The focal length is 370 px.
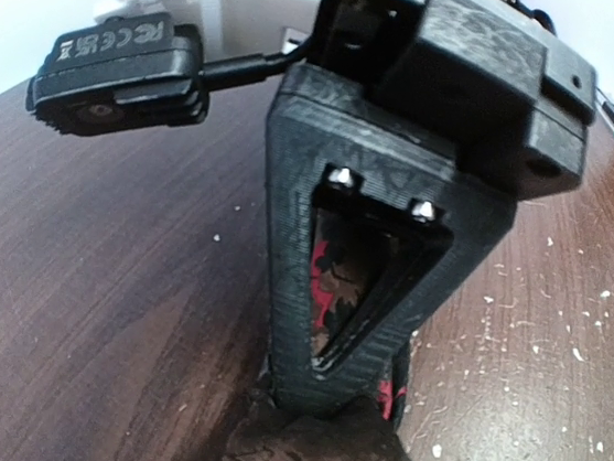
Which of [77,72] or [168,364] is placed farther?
[168,364]

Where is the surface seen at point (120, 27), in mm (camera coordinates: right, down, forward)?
(-50, -54, 81)

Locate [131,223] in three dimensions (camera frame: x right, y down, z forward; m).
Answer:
(-0.085, -0.004, 0.167)

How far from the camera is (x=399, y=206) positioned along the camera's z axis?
0.08 metres

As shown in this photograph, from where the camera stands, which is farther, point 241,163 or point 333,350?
point 241,163

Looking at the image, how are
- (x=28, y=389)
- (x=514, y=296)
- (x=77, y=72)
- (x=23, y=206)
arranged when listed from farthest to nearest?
1. (x=23, y=206)
2. (x=514, y=296)
3. (x=28, y=389)
4. (x=77, y=72)

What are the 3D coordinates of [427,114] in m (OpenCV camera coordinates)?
(0.026, -0.025, 0.075)

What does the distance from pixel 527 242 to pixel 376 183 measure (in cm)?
12.9

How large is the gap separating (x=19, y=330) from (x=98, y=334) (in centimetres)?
4.1

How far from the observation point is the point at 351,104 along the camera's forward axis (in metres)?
0.08

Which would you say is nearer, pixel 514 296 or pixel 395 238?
pixel 395 238

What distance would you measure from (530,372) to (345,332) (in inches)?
3.05

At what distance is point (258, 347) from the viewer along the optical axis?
0.12 m

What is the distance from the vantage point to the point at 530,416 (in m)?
0.10

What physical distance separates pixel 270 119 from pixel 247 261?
8.4 cm

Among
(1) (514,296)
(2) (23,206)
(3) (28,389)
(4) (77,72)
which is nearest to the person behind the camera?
(4) (77,72)

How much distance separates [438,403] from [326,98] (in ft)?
0.32

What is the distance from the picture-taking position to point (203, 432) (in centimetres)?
9.8

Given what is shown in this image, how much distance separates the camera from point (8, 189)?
190mm

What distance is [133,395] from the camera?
10.5cm

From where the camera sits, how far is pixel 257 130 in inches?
9.29

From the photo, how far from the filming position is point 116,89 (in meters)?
0.08

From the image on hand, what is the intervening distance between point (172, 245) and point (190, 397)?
7.2 centimetres
